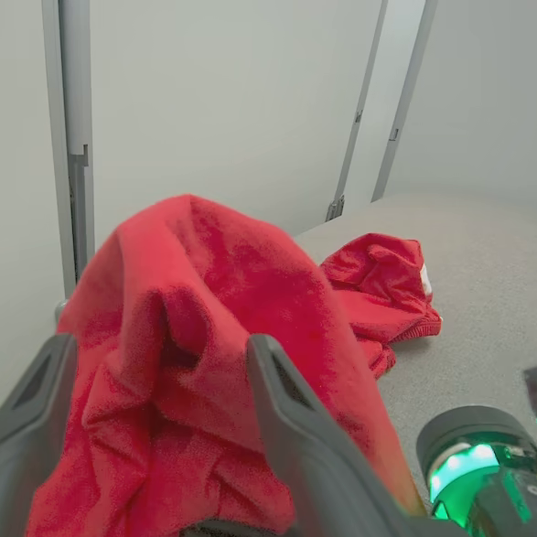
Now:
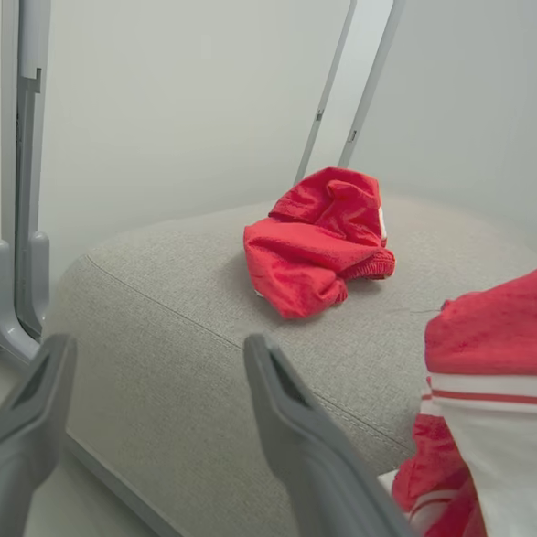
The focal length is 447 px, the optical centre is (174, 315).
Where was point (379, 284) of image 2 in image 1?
[427, 339]
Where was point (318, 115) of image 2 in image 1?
[357, 117]
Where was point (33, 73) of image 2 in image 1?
[80, 150]
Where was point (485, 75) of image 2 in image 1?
[531, 62]
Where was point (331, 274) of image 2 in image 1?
[379, 346]
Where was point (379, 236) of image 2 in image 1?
[423, 298]
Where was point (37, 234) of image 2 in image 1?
hidden
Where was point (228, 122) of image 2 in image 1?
[265, 147]
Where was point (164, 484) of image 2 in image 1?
hidden
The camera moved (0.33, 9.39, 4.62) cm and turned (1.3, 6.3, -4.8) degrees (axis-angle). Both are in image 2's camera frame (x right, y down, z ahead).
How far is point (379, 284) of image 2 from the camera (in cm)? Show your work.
In image 1: (427, 339)
Lens distortion: small
Without the rotation = (427, 339) rotated by (-1.3, -6.3, 4.8) degrees = (363, 366)
Shift in y = 366 − 284 = 82 px
Pixels from centre = 366 − 315 = 51 px
Depth = (focal length × move down − pixels from centre × move ahead) / shift = (447 × 9.39 − 51 × 4.62) / 82 = (4197.33 − 235.62) / 82 = 3961.71 / 82 = 48.3 cm
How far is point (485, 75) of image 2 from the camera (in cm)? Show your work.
In image 1: (531, 62)
Lens distortion: too large to triangulate
Estimated depth ≈ 116.0 cm
